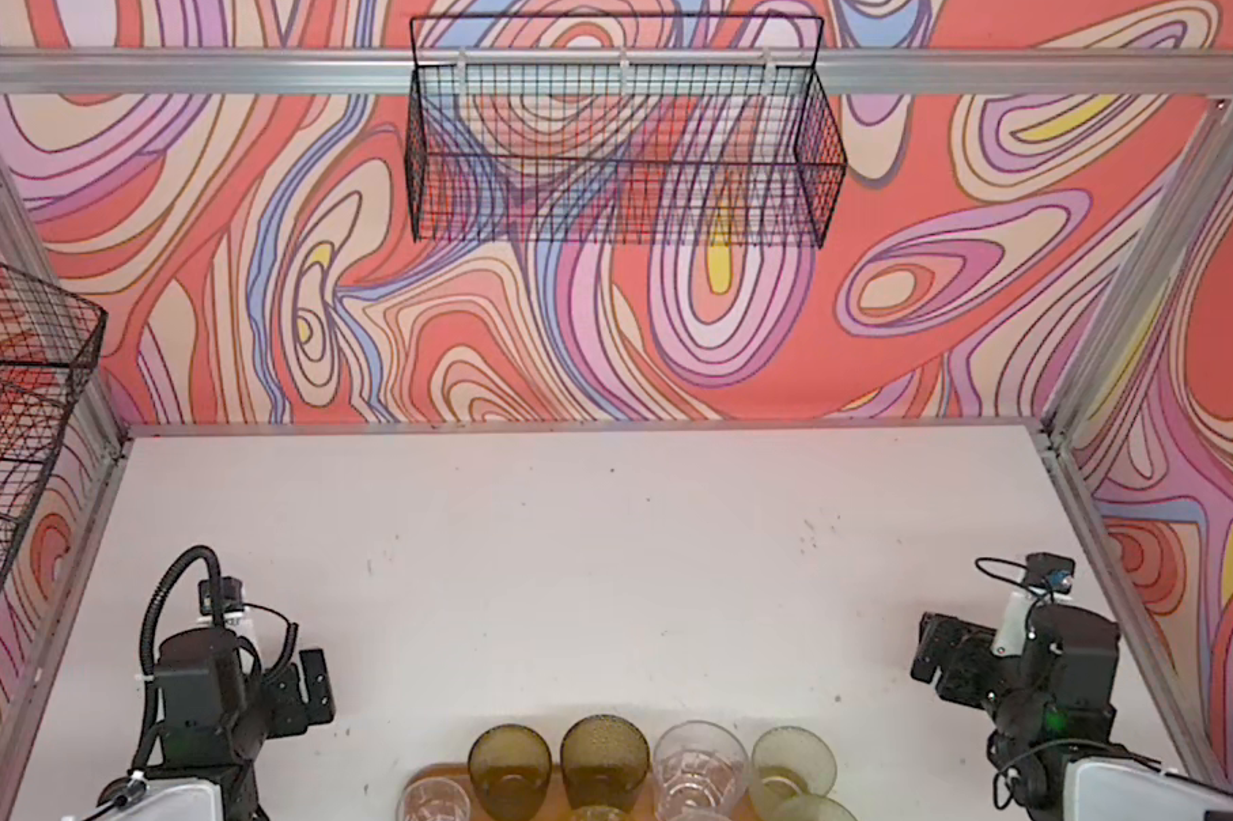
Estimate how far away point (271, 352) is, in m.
1.181
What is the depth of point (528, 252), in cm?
109.2
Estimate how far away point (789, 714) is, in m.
0.987
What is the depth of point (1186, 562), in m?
1.046
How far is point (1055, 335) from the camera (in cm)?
117.9
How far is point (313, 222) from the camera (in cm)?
105.7
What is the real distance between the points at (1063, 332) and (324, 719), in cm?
95.0
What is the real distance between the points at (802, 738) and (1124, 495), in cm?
56.7
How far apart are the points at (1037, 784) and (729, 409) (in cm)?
66.3
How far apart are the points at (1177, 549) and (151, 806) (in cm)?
102.4
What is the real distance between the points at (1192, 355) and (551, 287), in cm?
68.3
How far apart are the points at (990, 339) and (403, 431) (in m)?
0.721
